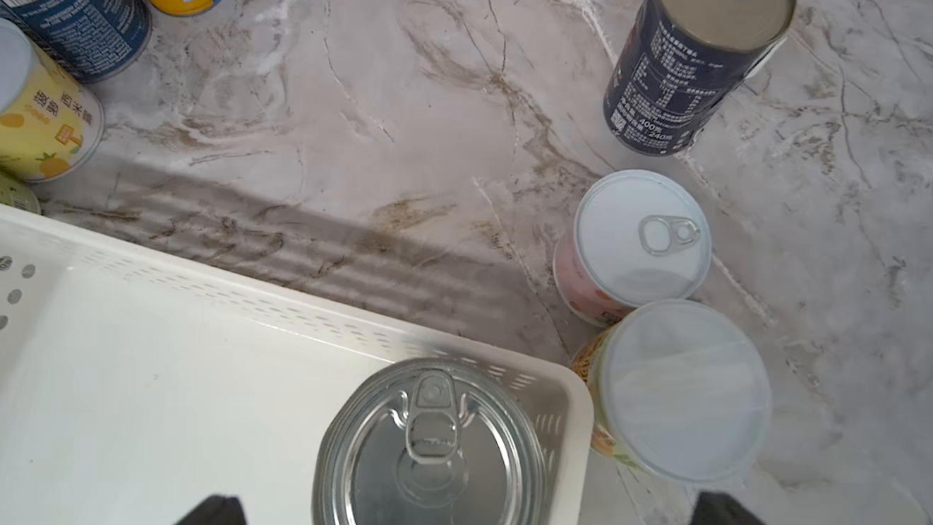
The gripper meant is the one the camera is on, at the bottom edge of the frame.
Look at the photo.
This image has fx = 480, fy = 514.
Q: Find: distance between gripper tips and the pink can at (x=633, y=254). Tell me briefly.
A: 19.0 cm from the fingertips.
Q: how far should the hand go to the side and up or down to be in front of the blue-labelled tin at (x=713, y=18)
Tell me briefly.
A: 12.5 cm to the right and 7.6 cm up.
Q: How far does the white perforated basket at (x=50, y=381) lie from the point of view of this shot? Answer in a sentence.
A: It's 28.2 cm away.
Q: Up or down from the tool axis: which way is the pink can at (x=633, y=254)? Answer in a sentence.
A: In the gripper's own frame, the vertical direction toward the pink can at (x=633, y=254) is down.
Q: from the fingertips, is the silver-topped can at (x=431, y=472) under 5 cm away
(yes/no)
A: no
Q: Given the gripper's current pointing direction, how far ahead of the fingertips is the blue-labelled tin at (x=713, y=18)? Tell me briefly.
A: The blue-labelled tin at (x=713, y=18): 21.2 cm.
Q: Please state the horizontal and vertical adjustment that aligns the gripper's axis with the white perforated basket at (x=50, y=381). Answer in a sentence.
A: Shift 25.1 cm to the left and 10.4 cm down.
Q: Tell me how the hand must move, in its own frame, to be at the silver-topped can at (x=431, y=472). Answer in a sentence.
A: Measured from the fingertips in the gripper frame, the silver-topped can at (x=431, y=472) lies 1.6 cm to the left, 6.1 cm down and 6.1 cm forward.
